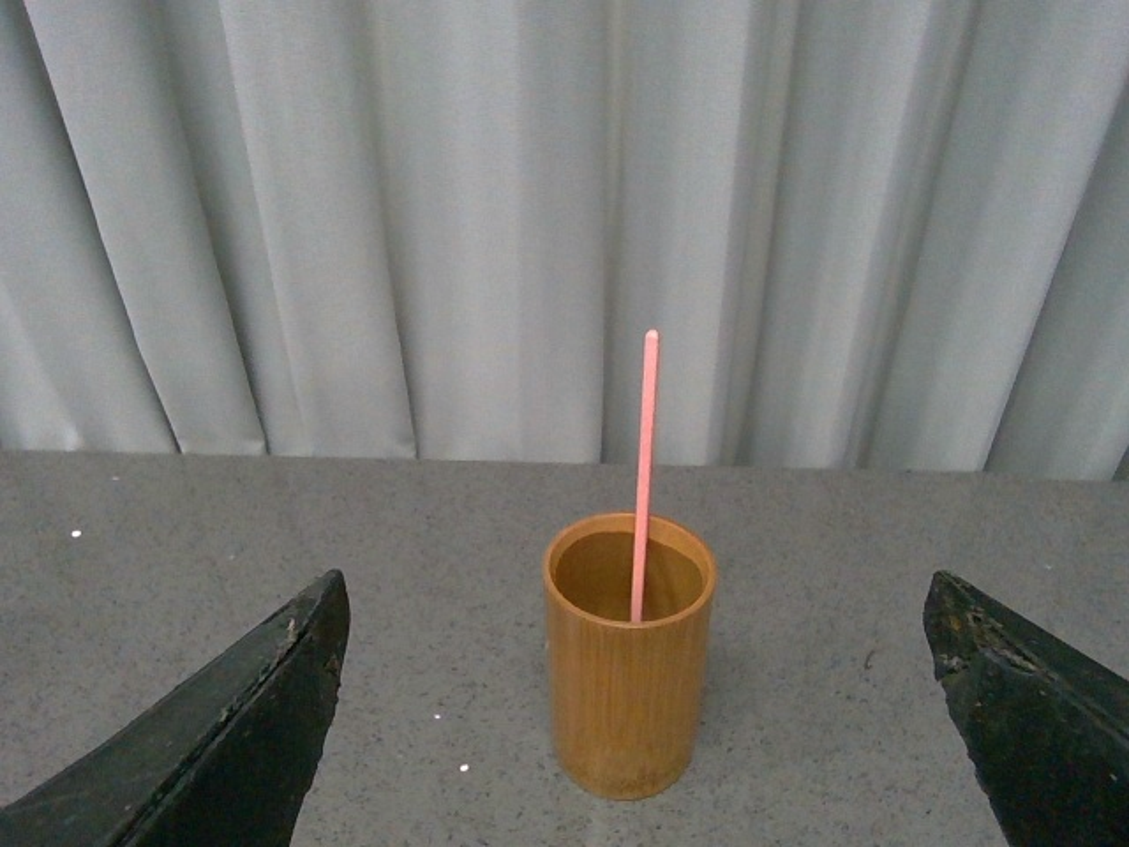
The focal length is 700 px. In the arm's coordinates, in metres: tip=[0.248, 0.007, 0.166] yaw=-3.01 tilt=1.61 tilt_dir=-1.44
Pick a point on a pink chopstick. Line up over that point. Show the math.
Pink chopstick: pixel (643, 475)
Where the gripper would land: below the image
Error right in the image ≈ 0.027 m
Error up in the image ≈ 0.232 m
Image right, in the arm's axes = (cos(yaw), sin(yaw)) = (cos(-3.01), sin(-3.01)) = (-0.991, -0.131)
Image up, in the arm's axes = (-sin(yaw), cos(yaw)) = (0.131, -0.991)
Move = error right * image right + error up * image up = 0.027 * (-0.991, -0.131) + 0.232 * (0.131, -0.991) = (0.004, -0.233) m
Target = tip + move = (0.248, 0.007) + (0.004, -0.233) = (0.252, -0.226) m
Distance to move = sqrt(0.004^2 + (-0.233)^2) = 0.233 m
Lined up already (within 0.02 m)? 0.233 >= 0.02, so no
